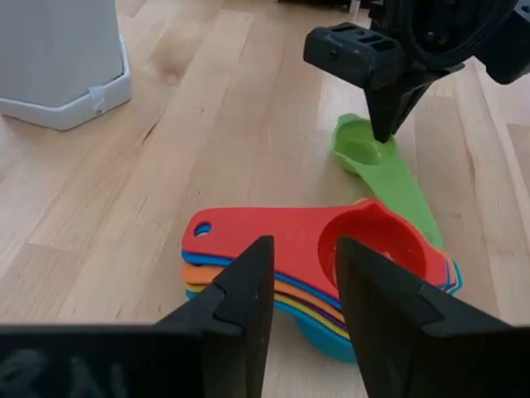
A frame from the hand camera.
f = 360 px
> How far ahead along the tool axis is the green measuring cup at column 368, row 158 from the TCP? [mm] A rough figure will do.
approximately 192 mm
> If I wanted my jaws lined up with the green measuring cup at column 368, row 158, how far would I slide sideways? [mm] A rough figure will do.
right 68 mm
